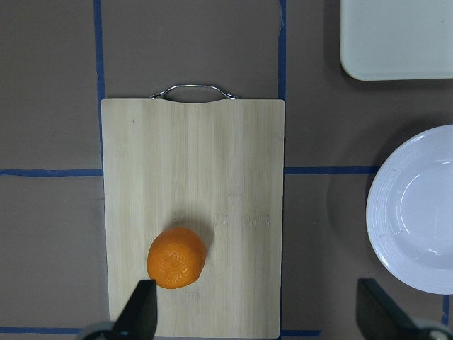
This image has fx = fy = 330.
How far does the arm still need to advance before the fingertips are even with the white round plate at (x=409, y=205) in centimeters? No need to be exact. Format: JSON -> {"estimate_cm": 28}
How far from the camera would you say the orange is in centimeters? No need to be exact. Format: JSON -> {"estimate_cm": 39}
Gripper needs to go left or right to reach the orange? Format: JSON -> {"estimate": "left"}
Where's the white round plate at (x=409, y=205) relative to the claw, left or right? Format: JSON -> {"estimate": "right"}
